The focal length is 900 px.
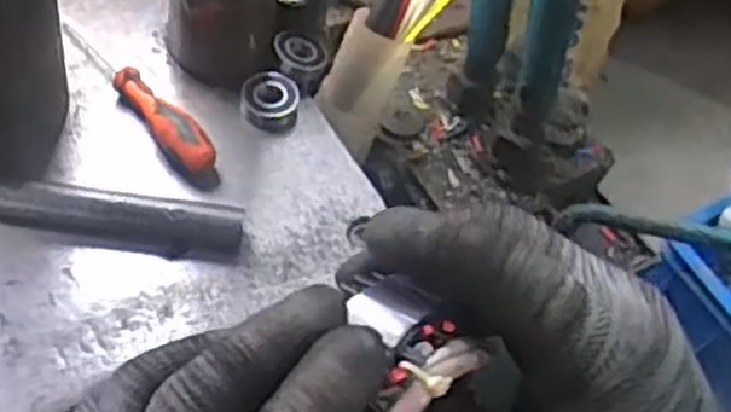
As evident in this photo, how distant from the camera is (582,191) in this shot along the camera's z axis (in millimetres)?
704

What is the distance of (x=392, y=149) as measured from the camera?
2.149ft

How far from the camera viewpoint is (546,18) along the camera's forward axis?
0.56 metres

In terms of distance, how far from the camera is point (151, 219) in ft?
1.50

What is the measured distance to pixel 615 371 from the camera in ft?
0.87

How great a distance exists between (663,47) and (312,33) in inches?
37.73

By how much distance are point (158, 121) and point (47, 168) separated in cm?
6.8

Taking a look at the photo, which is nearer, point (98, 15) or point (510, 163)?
point (98, 15)

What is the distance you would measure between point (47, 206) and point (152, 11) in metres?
0.17

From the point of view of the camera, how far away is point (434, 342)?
0.892 feet

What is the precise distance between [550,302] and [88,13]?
0.40 meters

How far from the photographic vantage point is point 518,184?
662 millimetres

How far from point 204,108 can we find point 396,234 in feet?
0.94

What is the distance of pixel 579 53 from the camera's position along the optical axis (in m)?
1.13

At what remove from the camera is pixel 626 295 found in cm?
27.8

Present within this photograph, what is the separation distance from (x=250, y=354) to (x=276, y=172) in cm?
27.6

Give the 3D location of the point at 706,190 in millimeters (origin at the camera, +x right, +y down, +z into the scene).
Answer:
(418, -16, 1202)

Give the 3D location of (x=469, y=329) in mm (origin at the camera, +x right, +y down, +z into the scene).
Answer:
(31, 38, 281)

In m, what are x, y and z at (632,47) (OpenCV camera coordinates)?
(0.381, -0.227, 1.405)
